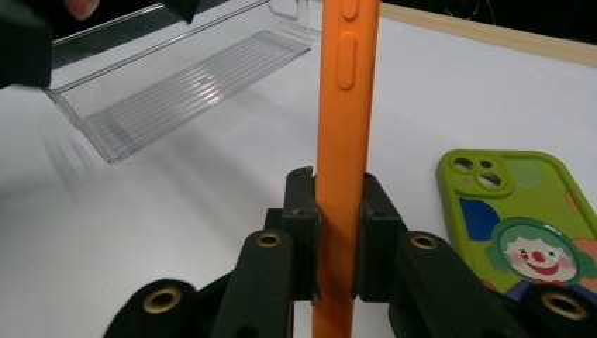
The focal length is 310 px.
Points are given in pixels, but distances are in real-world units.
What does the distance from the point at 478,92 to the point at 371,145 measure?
0.393ft

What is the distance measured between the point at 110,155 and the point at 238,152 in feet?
0.40

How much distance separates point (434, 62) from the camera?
0.31m

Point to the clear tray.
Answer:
(190, 78)

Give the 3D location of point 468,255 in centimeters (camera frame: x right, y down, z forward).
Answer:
(8.9, 4.6, 16.0)

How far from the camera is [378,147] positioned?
0.24 metres

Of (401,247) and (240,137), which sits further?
(240,137)

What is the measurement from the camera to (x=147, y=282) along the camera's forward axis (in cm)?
18.3

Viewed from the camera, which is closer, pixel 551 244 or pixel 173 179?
pixel 551 244

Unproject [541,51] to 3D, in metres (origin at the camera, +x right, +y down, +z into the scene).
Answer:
(0.277, -0.134, 0.346)

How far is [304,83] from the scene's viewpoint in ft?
1.03

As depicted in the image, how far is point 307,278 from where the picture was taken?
2.98 inches

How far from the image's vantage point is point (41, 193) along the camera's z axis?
251 millimetres

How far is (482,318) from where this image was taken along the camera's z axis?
4.6cm

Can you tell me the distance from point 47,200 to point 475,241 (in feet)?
1.01

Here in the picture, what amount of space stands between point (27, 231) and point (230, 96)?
199 millimetres

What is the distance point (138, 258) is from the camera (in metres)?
0.20

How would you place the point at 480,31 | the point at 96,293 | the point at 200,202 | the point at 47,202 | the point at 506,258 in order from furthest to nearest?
the point at 480,31
the point at 47,202
the point at 200,202
the point at 96,293
the point at 506,258
